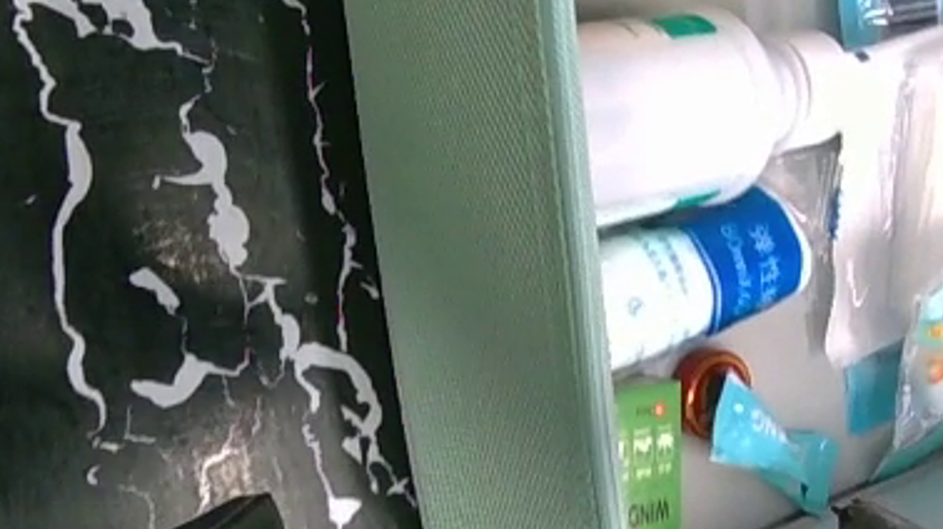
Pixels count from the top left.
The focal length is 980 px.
white bottle (x, y) ... (687, 96)
